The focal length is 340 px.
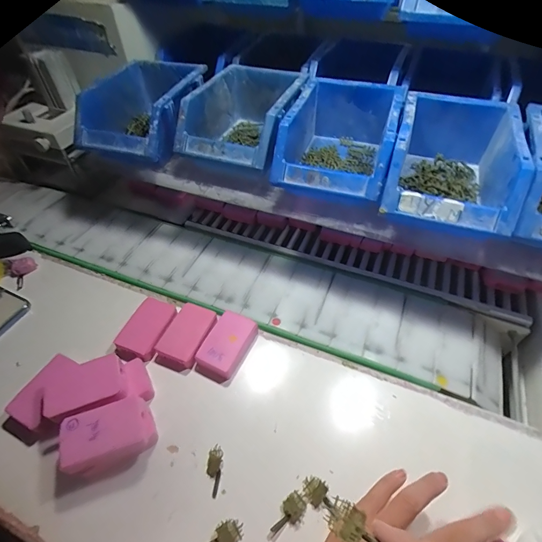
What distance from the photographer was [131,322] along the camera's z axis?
409mm

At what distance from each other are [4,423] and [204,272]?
0.880ft

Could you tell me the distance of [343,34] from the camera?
21.13 inches

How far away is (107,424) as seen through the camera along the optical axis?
314 mm

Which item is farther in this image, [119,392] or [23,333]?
[23,333]

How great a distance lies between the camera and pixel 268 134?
1.248 ft

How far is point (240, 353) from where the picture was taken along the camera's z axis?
385 mm

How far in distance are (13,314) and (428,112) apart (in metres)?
0.58

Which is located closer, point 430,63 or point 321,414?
point 430,63

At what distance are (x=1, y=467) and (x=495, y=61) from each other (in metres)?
0.77

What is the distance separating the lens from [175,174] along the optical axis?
0.44 m

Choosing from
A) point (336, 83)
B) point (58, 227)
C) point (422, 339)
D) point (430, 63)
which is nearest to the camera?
point (422, 339)

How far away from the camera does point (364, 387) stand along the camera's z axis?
73.5cm

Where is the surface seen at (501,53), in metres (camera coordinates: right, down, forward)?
(0.328, -0.309, 0.484)

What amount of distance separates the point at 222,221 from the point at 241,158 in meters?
0.17

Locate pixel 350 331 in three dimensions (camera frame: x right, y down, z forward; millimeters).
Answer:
(94, 71, 401)

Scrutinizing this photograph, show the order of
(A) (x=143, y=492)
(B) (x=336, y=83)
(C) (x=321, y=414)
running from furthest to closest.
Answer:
(C) (x=321, y=414)
(B) (x=336, y=83)
(A) (x=143, y=492)

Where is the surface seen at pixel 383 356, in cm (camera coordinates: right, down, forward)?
(12.7, 9.6, 38.3)

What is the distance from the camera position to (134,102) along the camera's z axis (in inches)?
20.76

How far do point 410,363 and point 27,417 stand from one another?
0.40 metres

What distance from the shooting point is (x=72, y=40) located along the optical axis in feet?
1.54

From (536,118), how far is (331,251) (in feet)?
0.90

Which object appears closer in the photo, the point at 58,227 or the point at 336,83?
the point at 336,83
